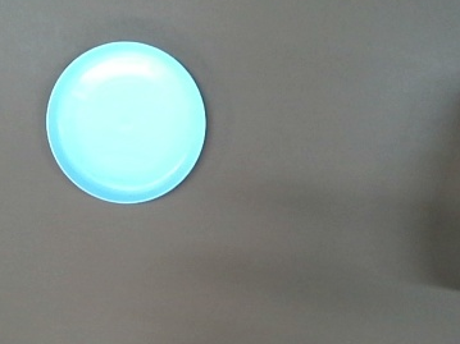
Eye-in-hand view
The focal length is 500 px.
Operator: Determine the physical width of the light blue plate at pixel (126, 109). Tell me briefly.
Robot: Close to 185 mm.
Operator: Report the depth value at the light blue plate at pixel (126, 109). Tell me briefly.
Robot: 583 mm or so.
